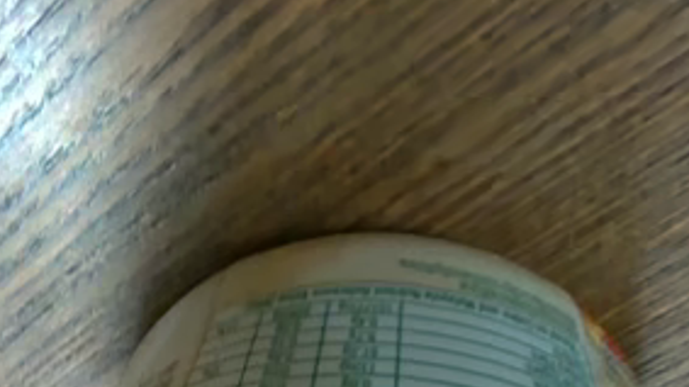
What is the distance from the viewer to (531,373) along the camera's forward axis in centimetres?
7.5

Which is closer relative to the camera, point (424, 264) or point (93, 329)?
point (424, 264)

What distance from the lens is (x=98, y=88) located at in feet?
0.297

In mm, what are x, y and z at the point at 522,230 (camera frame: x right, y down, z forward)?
(21, 4, 91)

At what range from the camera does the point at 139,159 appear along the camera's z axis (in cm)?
9.4

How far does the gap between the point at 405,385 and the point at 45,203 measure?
52mm

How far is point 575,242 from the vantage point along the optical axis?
0.300 ft

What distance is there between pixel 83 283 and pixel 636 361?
72 mm

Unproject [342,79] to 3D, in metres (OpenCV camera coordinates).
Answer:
(0.000, -0.012, 0.085)

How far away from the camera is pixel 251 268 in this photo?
0.303 ft

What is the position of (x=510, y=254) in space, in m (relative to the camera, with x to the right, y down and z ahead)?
(0.020, 0.007, 0.093)

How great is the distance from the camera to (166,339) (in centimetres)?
9.1

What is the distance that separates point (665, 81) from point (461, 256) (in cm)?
2.9

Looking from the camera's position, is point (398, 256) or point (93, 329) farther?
point (93, 329)

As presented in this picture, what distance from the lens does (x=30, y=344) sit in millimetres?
110

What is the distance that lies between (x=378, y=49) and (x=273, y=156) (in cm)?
1.8

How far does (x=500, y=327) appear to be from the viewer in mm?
79

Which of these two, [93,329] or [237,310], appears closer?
[237,310]

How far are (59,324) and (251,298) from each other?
0.116ft

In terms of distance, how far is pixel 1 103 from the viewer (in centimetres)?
9.3

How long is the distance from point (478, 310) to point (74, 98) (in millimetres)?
51
